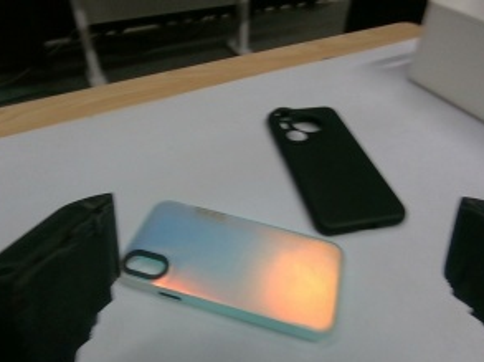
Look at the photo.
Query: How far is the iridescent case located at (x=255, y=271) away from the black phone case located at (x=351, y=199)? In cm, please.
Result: I get 10.5 centimeters.
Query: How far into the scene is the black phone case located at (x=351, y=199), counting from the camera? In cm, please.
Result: 28.9 centimeters from the camera.
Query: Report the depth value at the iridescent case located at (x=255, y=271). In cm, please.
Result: Looks like 23.9 centimeters.
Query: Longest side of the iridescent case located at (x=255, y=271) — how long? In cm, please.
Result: 14.3 centimeters end to end.
